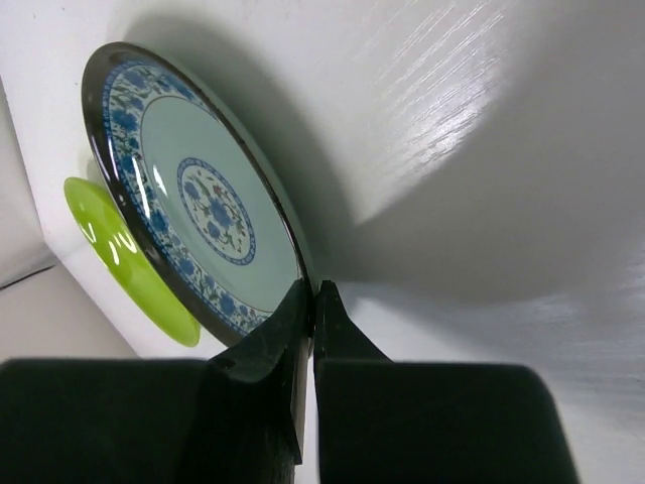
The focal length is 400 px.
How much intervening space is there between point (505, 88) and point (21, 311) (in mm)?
892

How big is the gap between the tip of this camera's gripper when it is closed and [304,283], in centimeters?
1.7

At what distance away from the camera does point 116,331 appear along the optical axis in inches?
30.76

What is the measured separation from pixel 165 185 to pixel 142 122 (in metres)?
0.034

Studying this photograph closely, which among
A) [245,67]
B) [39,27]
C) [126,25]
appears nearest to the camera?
[245,67]

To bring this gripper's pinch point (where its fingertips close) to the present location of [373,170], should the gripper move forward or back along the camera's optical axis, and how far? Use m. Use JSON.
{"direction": "back", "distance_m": 0.038}

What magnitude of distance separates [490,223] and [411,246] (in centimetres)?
2.7

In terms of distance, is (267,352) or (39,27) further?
(39,27)

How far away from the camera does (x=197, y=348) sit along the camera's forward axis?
0.371 meters

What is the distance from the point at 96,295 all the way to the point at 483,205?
2.313 feet

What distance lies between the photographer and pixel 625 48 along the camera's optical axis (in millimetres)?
63

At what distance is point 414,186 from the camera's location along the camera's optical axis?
104 mm

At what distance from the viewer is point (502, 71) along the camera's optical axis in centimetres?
7.6

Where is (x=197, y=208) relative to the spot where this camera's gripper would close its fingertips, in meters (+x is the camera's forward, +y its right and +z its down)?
(0.039, -0.058, -0.034)

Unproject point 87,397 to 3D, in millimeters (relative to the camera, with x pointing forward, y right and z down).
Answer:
(32, -20, 13)

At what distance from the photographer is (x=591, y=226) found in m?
0.081

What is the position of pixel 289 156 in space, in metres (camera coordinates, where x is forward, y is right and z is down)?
(0.131, -0.014, -0.027)

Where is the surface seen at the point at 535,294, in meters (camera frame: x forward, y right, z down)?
(0.099, 0.051, 0.014)

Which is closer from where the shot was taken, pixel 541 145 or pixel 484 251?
pixel 541 145

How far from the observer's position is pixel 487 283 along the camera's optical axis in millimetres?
107

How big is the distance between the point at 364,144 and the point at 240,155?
0.053m

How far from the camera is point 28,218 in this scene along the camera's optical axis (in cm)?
57.4

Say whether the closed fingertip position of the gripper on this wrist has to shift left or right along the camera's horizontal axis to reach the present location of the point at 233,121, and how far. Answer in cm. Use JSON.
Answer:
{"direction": "left", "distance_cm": 2.5}

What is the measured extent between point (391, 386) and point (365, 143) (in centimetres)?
8.4

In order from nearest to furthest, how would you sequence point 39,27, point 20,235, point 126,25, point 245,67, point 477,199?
1. point 477,199
2. point 245,67
3. point 126,25
4. point 39,27
5. point 20,235

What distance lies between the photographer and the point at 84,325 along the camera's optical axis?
2.489 ft

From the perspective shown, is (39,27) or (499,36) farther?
(39,27)
